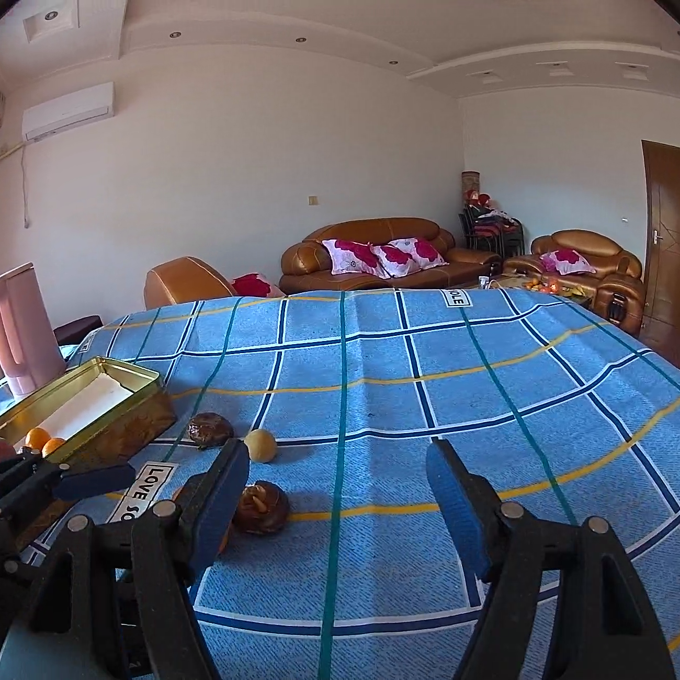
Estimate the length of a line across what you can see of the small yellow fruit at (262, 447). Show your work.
True size ~ 2.7 cm
Edges: (256, 429), (267, 462)
Size in the image = sqrt((267 - 256)**2 + (462 - 429)**2) = 35 px
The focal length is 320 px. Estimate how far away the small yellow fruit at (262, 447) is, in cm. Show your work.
Depth = focal length * true size / size in the image = 320 * 2.7 / 35 = 24.7 cm
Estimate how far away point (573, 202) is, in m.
2.638
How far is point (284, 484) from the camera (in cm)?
21.7
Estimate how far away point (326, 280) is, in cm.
225.8
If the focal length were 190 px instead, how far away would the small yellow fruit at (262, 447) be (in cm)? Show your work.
Depth = focal length * true size / size in the image = 190 * 2.7 / 35 = 14.7 cm
